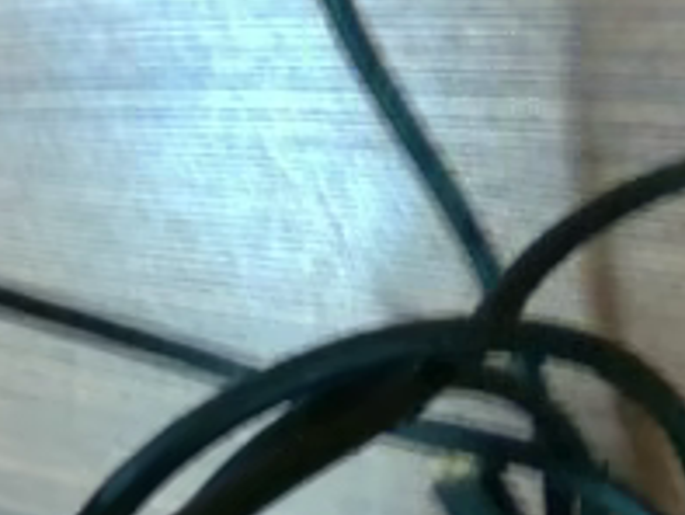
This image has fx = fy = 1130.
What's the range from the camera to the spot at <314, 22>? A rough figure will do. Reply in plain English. The distance between the lens and the spot at <314, 22> is 25 cm.
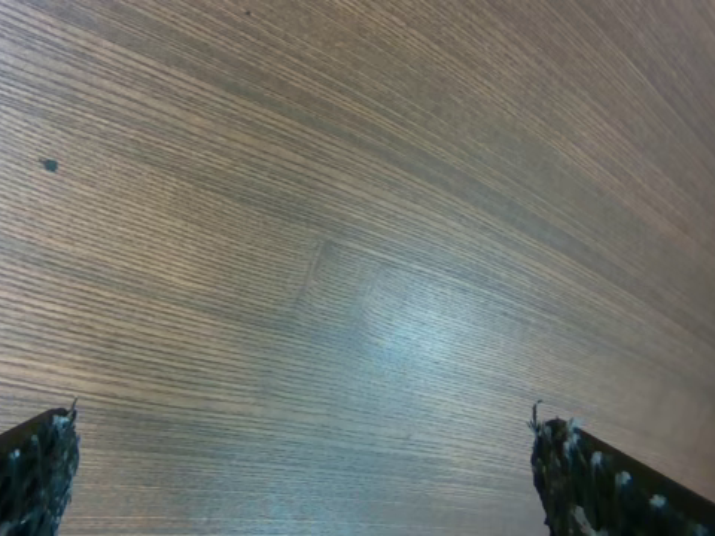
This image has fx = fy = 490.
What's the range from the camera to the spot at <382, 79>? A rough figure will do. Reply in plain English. The distance between the lens and the spot at <382, 79> is 24 cm.
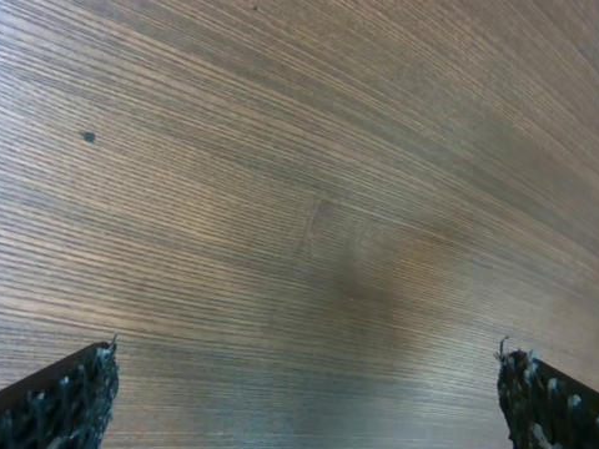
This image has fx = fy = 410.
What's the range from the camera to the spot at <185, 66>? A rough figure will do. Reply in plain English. The distance between the lens and the spot at <185, 66> is 19 cm.
